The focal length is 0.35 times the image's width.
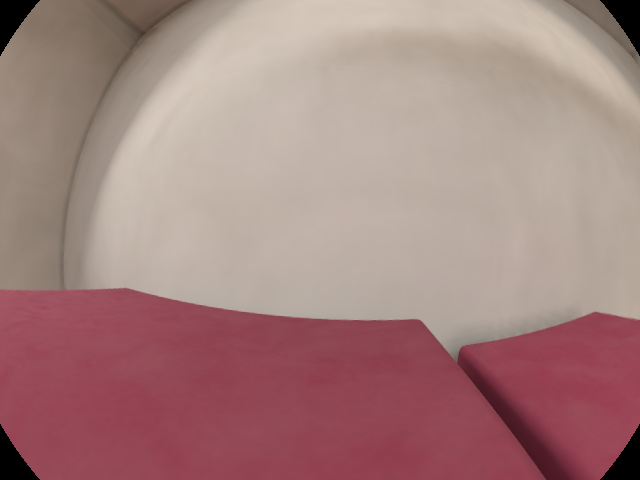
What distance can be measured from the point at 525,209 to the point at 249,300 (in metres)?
0.475

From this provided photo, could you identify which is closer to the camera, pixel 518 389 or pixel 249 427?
pixel 249 427

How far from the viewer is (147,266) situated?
15.84 inches

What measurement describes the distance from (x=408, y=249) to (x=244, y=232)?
25.2 cm

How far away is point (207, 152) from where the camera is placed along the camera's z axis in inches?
15.26

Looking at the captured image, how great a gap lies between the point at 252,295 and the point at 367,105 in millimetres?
366

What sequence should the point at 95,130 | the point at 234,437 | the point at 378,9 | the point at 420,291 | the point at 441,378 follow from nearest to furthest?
the point at 234,437 < the point at 441,378 < the point at 420,291 < the point at 378,9 < the point at 95,130

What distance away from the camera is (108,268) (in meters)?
0.456

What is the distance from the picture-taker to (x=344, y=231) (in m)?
0.311

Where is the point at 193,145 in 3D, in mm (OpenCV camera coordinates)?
(-276, -206, 402)

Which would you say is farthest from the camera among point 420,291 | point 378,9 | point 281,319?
point 378,9

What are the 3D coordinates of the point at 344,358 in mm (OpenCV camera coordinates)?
(15, 72, 122)

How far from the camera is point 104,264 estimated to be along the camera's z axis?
0.466 m

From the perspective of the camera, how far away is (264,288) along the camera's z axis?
330mm

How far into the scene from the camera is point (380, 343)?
0.471 feet

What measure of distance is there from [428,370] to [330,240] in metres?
0.235

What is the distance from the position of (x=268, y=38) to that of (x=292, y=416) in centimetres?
69.3

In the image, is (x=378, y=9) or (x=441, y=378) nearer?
(x=441, y=378)

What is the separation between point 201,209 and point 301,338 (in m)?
0.327

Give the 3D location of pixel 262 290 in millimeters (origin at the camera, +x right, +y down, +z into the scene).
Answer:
(-89, 78, 331)

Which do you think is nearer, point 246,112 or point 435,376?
point 435,376

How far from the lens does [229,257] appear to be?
35.0 centimetres

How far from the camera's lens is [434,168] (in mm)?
290
